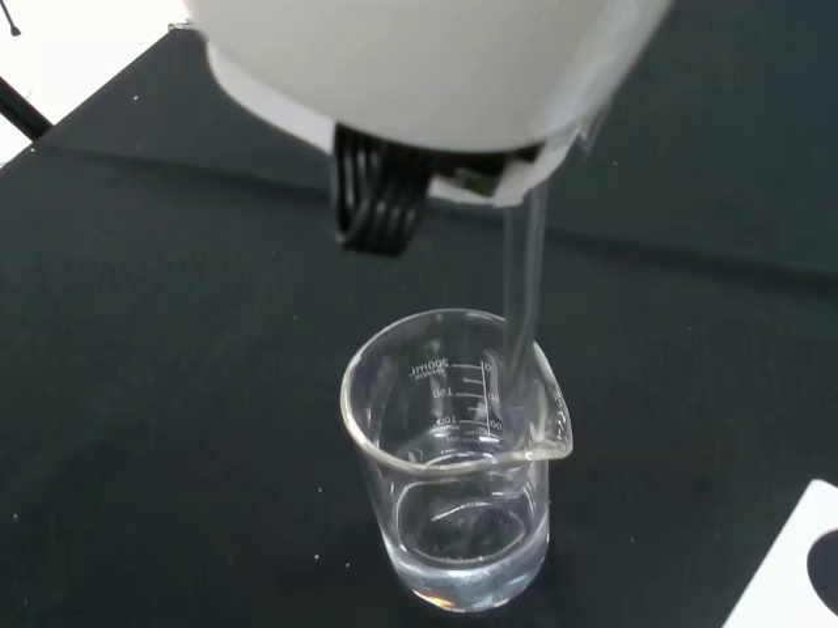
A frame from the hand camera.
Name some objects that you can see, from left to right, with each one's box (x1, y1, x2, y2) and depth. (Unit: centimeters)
- clear glass beaker: [340, 310, 572, 612]; 31.5 cm
- white plate with hole: [724, 480, 838, 628]; 21.2 cm

